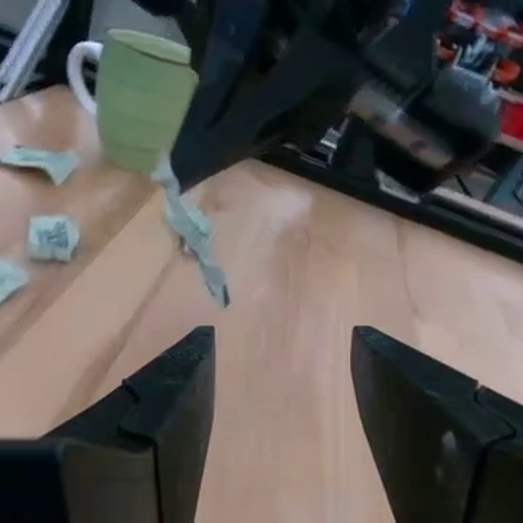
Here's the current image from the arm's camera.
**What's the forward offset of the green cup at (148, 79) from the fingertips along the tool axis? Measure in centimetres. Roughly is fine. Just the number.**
30

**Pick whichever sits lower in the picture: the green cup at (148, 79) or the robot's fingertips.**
the robot's fingertips

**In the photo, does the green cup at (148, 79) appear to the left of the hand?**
yes

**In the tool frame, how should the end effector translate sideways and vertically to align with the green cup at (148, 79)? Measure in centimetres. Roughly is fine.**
8 left, 6 up

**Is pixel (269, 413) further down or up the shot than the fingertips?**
down

